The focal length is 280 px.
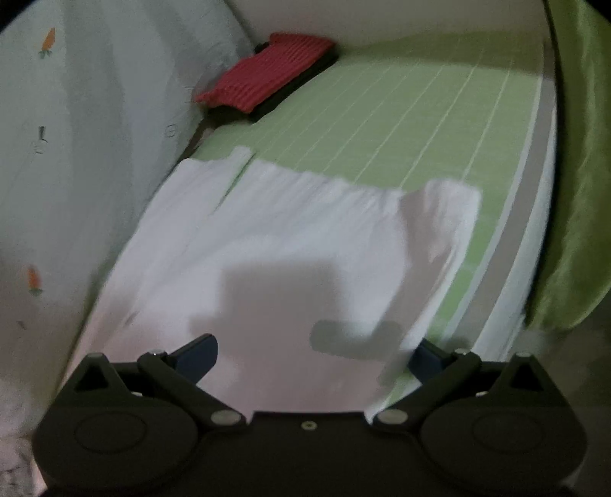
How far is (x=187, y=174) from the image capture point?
0.507m

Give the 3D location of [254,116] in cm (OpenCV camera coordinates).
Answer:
(-10.6, -28.1, 46.9)

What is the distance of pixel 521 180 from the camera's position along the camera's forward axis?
0.501ft

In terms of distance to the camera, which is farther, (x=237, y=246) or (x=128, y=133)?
(x=128, y=133)

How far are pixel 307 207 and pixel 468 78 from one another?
0.806ft

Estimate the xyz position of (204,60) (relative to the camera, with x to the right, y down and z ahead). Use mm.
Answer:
(-245, -473, 489)

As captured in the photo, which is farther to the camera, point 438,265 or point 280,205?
point 280,205

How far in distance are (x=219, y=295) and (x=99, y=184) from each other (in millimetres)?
428

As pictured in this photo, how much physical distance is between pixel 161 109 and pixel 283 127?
0.311 meters

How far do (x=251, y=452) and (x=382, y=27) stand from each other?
0.601 metres

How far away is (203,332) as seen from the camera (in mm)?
240

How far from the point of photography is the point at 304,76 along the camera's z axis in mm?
456

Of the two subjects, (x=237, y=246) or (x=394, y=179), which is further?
(x=237, y=246)

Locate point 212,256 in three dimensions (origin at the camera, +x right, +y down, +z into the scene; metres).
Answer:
(-0.103, -0.012, 0.284)

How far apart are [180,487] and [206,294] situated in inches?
9.50

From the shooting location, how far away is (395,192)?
0.676ft

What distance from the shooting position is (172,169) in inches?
22.20

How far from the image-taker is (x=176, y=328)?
0.265 m

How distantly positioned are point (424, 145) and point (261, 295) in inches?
7.44

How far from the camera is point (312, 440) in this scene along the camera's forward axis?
5.0 cm

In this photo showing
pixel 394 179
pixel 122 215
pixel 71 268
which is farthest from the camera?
pixel 122 215

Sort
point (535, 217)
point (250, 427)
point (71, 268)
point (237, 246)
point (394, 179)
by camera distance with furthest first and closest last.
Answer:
1. point (71, 268)
2. point (237, 246)
3. point (394, 179)
4. point (535, 217)
5. point (250, 427)

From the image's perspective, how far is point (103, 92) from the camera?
357mm
